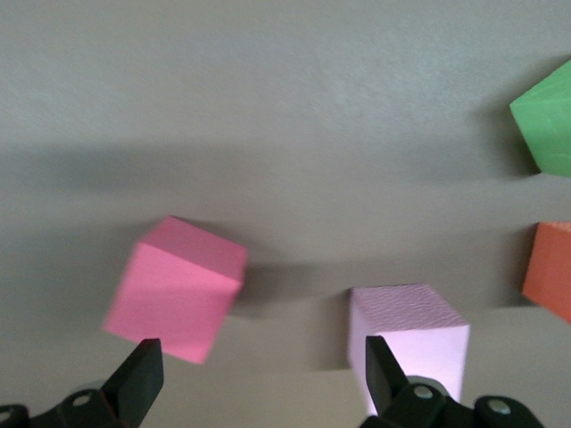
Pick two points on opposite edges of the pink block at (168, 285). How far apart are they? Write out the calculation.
Real span ≈ 6.1 cm
Edges: (126, 268), (228, 310)
Span in pixels = √((228 − 126)² + (310 − 268)²) = 110 px
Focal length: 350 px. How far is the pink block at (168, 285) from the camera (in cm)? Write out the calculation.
Depth = focal length × real span ÷ span in pixels = 350 × 6.1 ÷ 110 = 19.4 cm
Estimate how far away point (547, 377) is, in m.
0.302
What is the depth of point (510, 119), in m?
0.241
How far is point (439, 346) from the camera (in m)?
0.216
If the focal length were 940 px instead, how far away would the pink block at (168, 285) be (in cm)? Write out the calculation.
Depth = focal length × real span ÷ span in pixels = 940 × 6.1 ÷ 110 = 52.1 cm
